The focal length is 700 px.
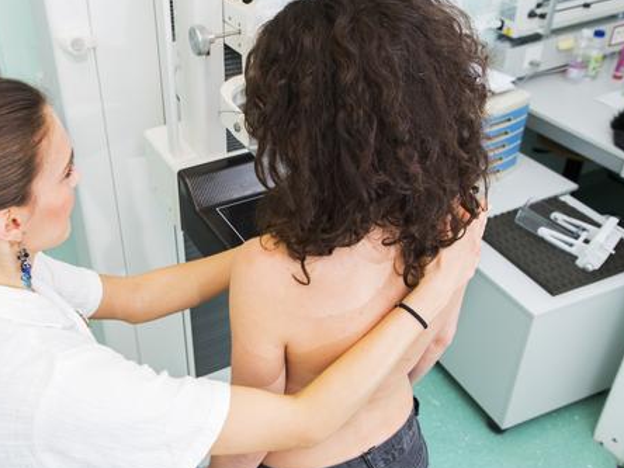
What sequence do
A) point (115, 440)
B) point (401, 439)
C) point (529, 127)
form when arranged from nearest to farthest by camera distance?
point (115, 440), point (401, 439), point (529, 127)

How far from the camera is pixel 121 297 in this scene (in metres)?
1.16

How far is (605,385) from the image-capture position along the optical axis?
2.25m

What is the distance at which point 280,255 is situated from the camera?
87 centimetres

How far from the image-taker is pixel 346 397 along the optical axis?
2.93 feet

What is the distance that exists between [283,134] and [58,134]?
0.29 m

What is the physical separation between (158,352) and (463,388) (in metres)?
1.01

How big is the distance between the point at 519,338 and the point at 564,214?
429 millimetres

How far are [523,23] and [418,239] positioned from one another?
178cm

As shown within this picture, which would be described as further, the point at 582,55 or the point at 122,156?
the point at 582,55

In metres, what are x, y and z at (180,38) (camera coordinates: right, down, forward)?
(-0.27, -0.40, 1.42)

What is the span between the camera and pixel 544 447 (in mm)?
2150

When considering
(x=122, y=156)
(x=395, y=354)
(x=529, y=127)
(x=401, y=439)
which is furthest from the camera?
(x=529, y=127)

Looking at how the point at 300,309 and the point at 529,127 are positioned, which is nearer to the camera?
the point at 300,309

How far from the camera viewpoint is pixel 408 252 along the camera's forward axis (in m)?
0.92

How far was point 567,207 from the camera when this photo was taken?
7.10 ft

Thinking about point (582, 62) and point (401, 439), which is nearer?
point (401, 439)

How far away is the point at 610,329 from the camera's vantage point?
6.78ft

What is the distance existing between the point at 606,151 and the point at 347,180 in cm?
162

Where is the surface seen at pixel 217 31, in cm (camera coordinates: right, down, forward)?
(-19, -40, 136)

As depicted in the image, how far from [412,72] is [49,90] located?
100 centimetres

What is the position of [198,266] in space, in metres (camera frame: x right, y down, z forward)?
(-0.20, 0.06, 1.20)

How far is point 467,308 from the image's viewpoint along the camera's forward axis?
209cm
